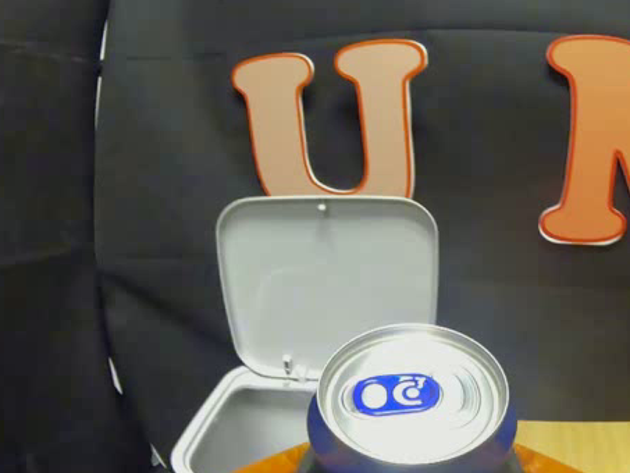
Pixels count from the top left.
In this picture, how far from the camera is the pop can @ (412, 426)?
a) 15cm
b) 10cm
b)
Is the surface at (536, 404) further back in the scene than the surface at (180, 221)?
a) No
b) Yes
a)
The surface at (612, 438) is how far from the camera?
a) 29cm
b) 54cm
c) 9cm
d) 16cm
b)
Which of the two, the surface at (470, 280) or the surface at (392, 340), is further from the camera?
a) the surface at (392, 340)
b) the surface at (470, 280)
b)
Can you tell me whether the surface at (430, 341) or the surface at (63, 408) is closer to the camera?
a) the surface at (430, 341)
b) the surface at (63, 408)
a)
